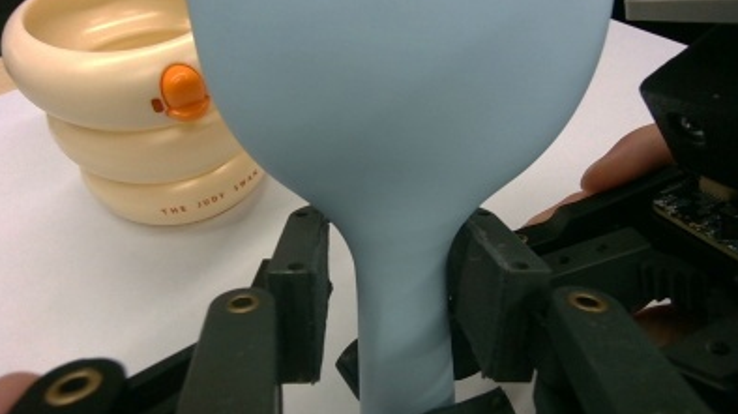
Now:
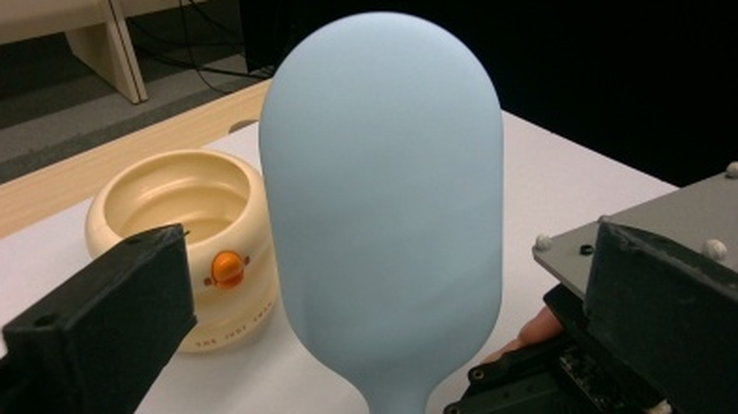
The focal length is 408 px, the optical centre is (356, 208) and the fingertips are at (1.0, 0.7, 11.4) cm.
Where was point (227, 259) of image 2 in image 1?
[181, 74]
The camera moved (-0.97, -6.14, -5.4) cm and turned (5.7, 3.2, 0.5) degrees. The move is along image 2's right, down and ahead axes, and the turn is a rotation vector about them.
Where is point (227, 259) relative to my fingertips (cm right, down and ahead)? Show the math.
Match in image 1: (181, 74)
Lens distortion: small
Corrected for the turn = (181, 74) rotated by (-5.7, -3.2, -0.5) degrees = (158, 116)
Shift in y = 116 − 259 = -143 px
Pixels from centre = 116 − 208 = -92 px
Depth = (focal length × move down − pixels from centre × move ahead) ÷ shift = (408 × (-6.14) − (-92) × (-5.4)) ÷ (-143) = (-2505.12 − 496.8) ÷ (-143) = -3001.92 ÷ (-143) = 21.0 cm
Right of the camera = (x − centre x) × depth ÷ focal length = (227 − 356) × 21.0 ÷ 408 = -6.6 cm
Down from the camera = (y − centre y) × depth ÷ focal length = (259 − 208) × 21.0 ÷ 408 = 2.6 cm
Offset = (right, down, depth) − fingertips = (-6.6, 2.6, 21.0) − (1.0, 0.7, 11.4) = (-7.6, 1.9, 9.6) cm
Between the fingers? no
